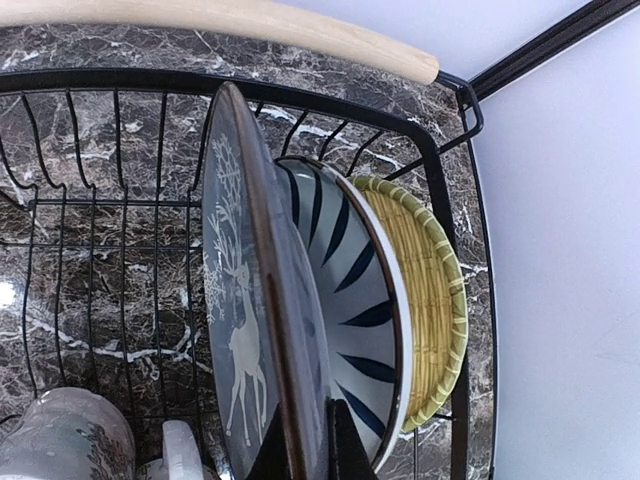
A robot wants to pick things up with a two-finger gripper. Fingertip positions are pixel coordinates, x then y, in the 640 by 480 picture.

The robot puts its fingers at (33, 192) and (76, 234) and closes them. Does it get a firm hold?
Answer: Yes

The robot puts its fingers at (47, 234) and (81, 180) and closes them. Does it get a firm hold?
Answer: Yes

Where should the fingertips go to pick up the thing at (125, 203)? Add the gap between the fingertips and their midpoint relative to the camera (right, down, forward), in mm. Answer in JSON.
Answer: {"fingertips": [[94, 181], [97, 223]], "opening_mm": 38, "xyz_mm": [-179, -32, 246]}

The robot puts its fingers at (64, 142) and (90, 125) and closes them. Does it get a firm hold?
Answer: Yes

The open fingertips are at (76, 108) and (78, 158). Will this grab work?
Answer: Yes

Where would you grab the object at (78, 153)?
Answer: [[66, 135], [87, 136]]

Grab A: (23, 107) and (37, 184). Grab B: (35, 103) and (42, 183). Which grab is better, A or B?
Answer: B

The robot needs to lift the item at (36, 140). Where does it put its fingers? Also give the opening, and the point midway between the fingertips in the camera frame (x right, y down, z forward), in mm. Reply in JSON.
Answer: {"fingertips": [[35, 101], [42, 185]], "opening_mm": 90, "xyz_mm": [-244, -89, 230]}

